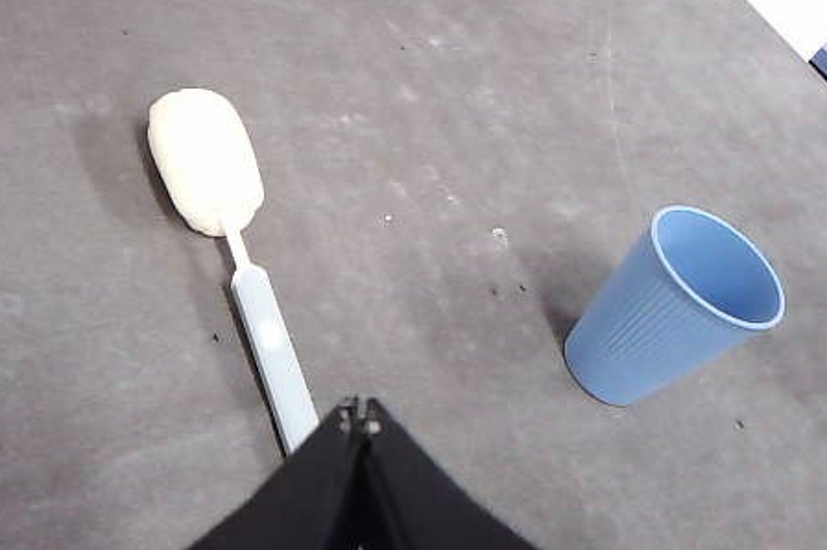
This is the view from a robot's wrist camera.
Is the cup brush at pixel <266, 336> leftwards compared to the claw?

yes

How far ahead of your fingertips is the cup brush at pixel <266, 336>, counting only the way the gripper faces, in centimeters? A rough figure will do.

about 26 cm

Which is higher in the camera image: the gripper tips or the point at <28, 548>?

the gripper tips

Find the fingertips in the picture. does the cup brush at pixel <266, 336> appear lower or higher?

higher

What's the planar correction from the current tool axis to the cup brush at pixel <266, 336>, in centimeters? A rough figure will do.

left 5 cm, down 11 cm

